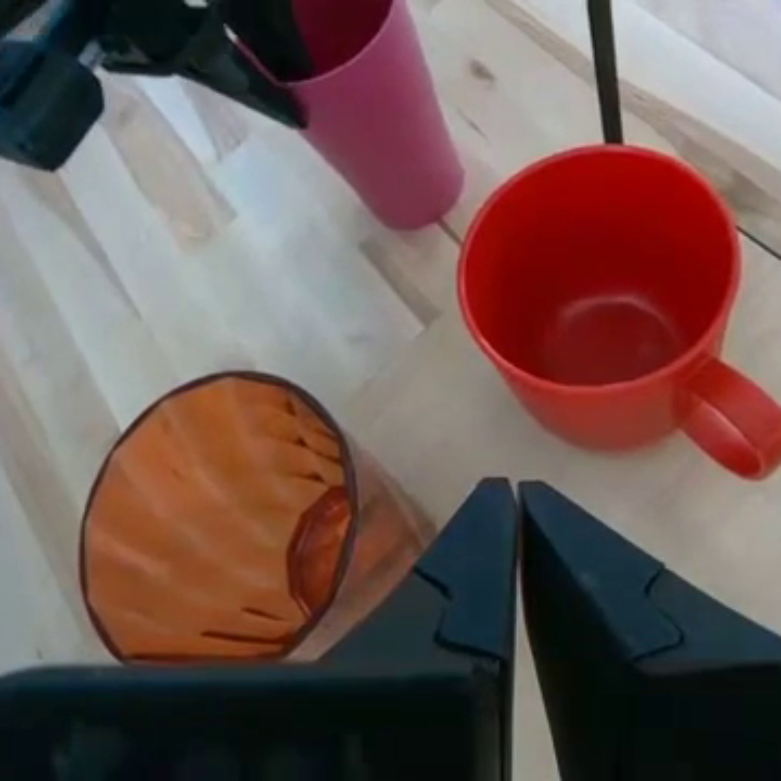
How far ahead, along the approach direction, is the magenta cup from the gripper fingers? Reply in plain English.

About 24.8 centimetres.

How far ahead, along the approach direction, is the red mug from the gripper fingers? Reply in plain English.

About 19.0 centimetres.

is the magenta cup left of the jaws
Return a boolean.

true

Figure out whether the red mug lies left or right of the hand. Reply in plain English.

The answer is right.

